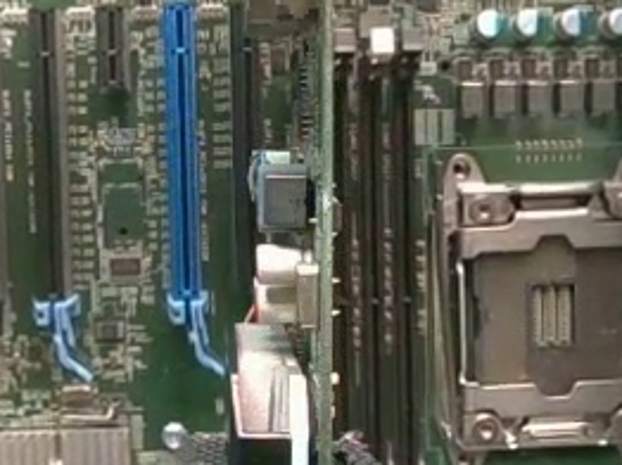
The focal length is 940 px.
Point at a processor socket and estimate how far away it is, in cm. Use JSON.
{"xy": [551, 274], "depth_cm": 29.5}
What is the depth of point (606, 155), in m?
0.296
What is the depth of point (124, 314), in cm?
29.5
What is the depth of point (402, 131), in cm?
29.2
